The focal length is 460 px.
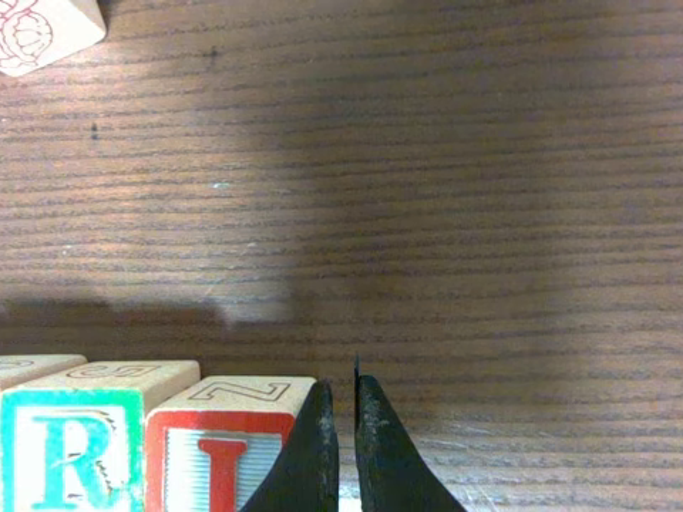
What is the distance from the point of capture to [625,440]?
0.361 ft

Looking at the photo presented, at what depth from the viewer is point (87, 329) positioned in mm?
120

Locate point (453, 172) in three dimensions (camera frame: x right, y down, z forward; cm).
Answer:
(2.8, -2.1, 11.6)

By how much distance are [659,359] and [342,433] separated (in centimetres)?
8.5

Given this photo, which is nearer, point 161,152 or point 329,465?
point 329,465

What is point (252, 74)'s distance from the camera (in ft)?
0.395

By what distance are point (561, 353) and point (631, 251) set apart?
1.19 inches

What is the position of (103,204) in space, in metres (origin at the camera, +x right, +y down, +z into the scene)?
(-0.063, -0.014, 0.121)

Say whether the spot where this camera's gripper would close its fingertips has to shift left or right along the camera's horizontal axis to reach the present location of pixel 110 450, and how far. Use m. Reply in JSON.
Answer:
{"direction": "left", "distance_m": 0.042}

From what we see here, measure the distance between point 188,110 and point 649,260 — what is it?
0.400ft

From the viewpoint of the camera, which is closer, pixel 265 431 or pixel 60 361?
pixel 265 431

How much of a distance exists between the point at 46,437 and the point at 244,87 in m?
0.091

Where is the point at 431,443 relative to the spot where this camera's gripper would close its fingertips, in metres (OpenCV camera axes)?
(0.024, 0.011, 0.018)

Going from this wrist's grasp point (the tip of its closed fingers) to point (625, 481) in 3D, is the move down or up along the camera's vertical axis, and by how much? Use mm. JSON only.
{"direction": "down", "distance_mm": 19}

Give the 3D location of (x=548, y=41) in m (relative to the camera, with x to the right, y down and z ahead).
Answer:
(0.052, -0.054, 0.116)

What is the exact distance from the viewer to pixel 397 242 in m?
0.116

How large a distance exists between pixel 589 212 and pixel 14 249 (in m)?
0.149

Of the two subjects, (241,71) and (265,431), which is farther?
(241,71)

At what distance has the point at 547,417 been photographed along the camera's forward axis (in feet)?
0.366

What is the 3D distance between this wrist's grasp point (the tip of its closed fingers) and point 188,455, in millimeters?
29

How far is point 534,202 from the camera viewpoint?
4.50 inches

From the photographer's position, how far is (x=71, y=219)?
0.398 ft

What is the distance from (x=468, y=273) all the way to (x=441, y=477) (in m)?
0.050

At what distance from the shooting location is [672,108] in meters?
0.113

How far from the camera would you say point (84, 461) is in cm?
8.7
